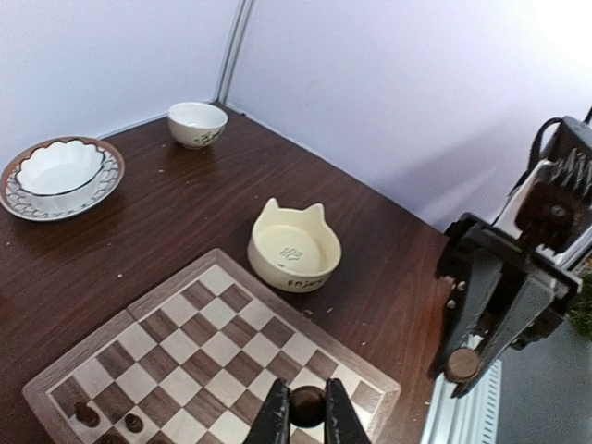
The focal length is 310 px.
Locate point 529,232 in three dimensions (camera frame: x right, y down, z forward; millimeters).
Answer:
(120, 1, 137)

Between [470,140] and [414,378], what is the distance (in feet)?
1.642

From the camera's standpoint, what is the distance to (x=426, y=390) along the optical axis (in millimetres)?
354

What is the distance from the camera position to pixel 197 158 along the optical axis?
0.551 metres

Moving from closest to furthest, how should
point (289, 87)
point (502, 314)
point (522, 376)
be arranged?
point (502, 314) → point (522, 376) → point (289, 87)

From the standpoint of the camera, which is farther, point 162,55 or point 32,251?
point 162,55

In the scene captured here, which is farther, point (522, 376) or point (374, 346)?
point (522, 376)

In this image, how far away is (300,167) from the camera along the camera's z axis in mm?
647

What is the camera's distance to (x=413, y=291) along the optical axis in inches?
19.18

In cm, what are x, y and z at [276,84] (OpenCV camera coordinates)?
(-7.2, -37.6, 73.9)

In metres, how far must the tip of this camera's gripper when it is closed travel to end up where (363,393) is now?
0.254

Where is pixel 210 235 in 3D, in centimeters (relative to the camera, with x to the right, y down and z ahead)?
(-13.3, 0.6, 42.9)

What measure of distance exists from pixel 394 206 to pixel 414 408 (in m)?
0.437

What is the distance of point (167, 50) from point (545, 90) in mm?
798

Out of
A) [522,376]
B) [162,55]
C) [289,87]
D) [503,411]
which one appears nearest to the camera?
[503,411]

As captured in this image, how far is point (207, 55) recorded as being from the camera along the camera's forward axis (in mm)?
669

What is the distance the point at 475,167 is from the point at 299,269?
47.4 cm

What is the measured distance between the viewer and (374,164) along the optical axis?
72.5cm

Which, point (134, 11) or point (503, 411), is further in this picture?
point (134, 11)

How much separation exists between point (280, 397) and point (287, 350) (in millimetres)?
251

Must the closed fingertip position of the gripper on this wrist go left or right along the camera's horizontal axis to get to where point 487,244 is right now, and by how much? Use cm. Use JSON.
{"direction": "right", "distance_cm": 10.9}

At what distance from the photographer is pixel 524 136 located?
20.76 inches

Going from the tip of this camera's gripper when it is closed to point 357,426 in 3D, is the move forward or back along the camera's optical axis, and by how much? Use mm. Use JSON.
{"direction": "back", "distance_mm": 28}

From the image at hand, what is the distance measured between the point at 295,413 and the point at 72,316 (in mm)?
317

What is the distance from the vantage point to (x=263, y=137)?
0.695 m

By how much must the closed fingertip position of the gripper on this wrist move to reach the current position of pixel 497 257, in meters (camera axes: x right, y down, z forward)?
(0.114, -0.037, 0.068)

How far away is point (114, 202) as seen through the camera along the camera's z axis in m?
0.407
